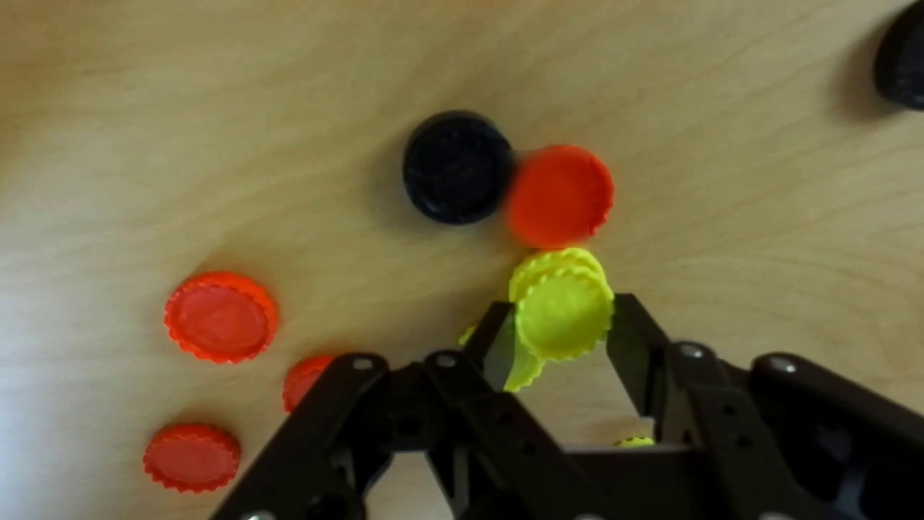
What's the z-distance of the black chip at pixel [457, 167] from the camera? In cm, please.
14.8
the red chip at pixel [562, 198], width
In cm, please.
3.2
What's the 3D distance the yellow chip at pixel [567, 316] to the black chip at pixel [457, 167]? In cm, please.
5.8
